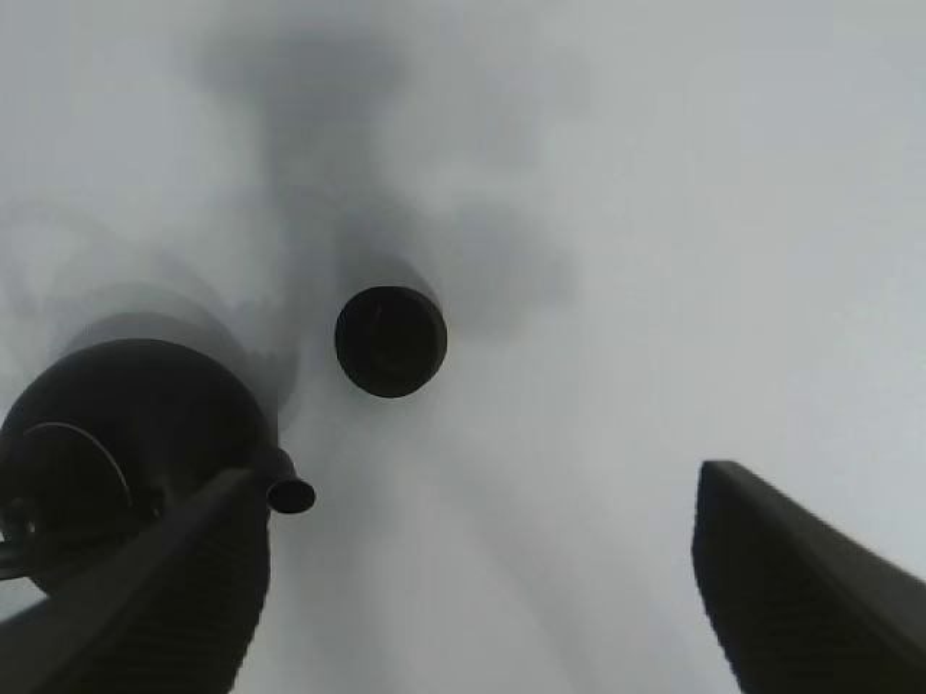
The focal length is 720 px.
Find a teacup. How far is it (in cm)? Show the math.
Location: (389, 339)
Edges: (336, 341), (446, 341)
Apparent span = 446 - 336 = 110 px
Physical span ≈ 4.9 cm
Distance from the camera = focal length × physical span / apparent span = 720 × 4.9 / 110 = 32.1 cm
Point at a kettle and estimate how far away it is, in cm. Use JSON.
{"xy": [132, 448], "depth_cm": 27.6}
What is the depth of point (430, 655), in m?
0.36
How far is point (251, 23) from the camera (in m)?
0.34
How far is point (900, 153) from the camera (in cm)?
28.2
